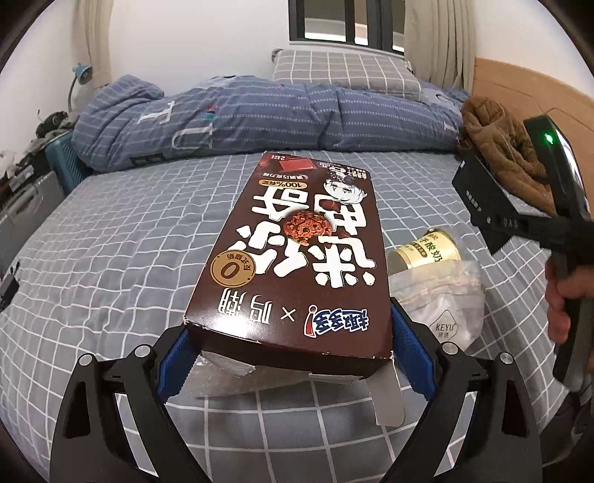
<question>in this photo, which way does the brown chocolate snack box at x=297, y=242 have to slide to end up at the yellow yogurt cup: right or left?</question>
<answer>right</answer>
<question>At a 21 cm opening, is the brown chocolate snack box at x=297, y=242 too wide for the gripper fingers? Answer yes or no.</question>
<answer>no</answer>
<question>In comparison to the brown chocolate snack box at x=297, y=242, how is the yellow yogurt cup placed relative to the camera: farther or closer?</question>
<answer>farther</answer>
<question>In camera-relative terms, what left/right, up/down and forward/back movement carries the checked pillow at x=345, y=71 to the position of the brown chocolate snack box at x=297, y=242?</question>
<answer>20.2 cm left, 68.7 cm down, 58.5 cm back</answer>
